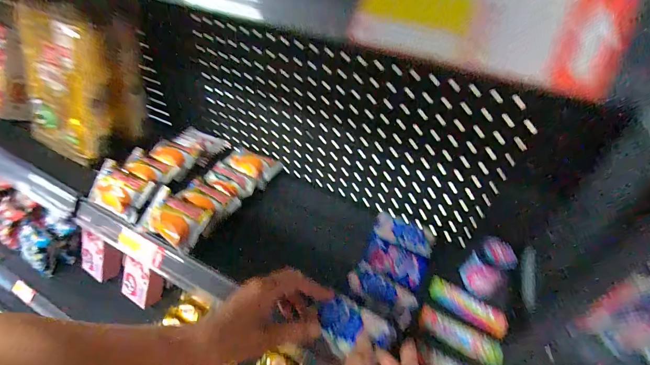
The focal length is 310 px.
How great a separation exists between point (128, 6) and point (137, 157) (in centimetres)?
25.9

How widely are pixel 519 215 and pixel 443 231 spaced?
118 millimetres

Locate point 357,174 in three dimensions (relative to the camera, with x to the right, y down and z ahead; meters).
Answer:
(0.060, -0.014, 0.570)

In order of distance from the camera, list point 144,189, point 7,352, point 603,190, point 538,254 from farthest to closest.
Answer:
point 144,189 > point 538,254 > point 603,190 > point 7,352

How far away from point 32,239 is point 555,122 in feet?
4.544

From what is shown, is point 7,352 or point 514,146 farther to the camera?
point 514,146

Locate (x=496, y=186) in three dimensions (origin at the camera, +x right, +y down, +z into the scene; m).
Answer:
(0.248, 0.006, 0.449)

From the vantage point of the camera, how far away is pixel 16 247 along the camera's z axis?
3.562 feet

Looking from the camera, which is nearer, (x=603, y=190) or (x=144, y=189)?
(x=603, y=190)

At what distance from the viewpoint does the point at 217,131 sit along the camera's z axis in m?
0.690

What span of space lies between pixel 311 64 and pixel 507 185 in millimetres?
340

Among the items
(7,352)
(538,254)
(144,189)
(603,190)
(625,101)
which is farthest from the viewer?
(144,189)

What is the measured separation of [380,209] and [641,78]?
0.379 m

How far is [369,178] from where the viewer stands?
0.564 meters

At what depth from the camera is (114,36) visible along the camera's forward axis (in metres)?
0.546

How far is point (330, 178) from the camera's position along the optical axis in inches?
24.04

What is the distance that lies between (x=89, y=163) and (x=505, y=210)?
72.3 centimetres

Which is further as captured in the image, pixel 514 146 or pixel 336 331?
pixel 514 146

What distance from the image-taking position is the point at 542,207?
44.2cm

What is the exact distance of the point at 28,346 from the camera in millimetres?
286

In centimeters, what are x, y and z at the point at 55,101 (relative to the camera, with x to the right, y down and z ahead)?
(-48.8, -14.7, 56.5)

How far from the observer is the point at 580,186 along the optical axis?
407mm

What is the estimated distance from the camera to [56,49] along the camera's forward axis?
0.510 metres
